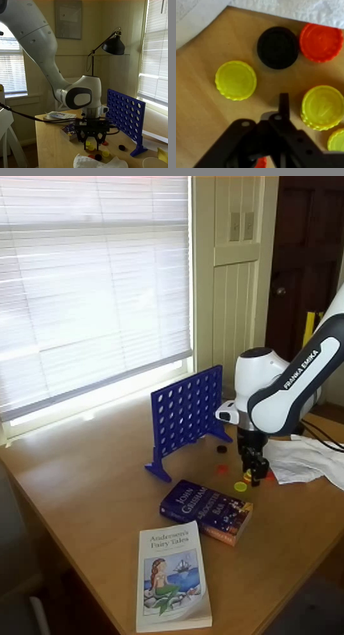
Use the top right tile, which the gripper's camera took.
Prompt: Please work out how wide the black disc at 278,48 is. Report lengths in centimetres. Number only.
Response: 3.1

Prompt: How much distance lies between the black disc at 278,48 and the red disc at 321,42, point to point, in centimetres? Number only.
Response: 3.2

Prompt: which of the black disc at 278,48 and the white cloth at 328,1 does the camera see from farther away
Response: black disc

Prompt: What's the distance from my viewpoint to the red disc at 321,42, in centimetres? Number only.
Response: 15.3

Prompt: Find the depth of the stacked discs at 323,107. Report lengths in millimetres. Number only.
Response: 154

